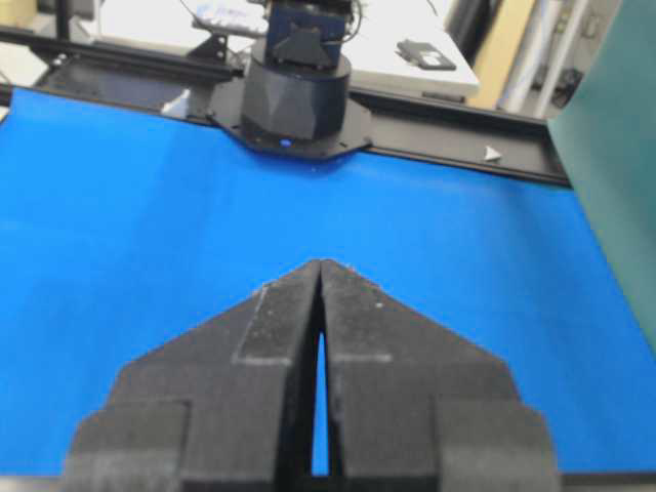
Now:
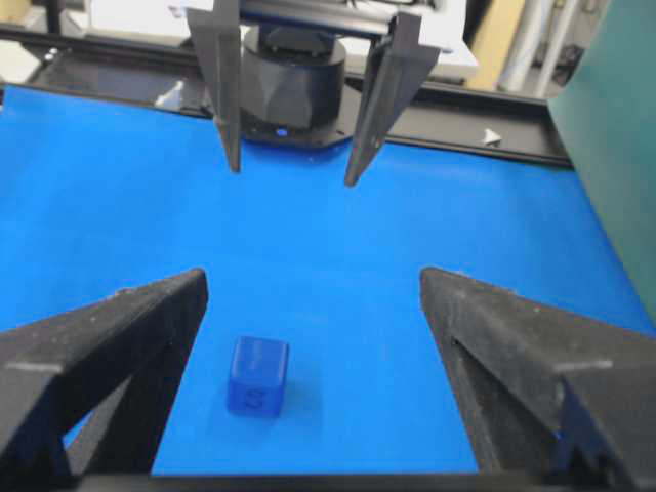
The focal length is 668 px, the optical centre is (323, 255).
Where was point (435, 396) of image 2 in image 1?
hidden
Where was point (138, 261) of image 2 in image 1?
[141, 264]
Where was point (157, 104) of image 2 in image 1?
[163, 111]
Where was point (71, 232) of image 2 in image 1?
[75, 233]
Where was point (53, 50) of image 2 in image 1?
[62, 56]
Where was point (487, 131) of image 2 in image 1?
[487, 148]
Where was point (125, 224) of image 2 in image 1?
[129, 228]
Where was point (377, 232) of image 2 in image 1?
[377, 243]
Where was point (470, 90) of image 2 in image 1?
[471, 108]
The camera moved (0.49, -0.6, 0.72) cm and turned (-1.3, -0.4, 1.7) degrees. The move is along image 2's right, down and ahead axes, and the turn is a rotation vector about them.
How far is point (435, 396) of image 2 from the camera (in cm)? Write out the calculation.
In image 1: hidden, so can't triangulate
Estimated depth ≈ 49.9 cm
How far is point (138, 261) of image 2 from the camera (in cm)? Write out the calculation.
In image 1: (141, 264)
Lens distortion: small
Corrected for the turn = (141, 264) rotated by (1.3, 0.4, -1.7) degrees = (146, 254)
Shift in x = 146 − 138 = 8 px, too small to triangulate
Estimated depth ≈ 56.3 cm
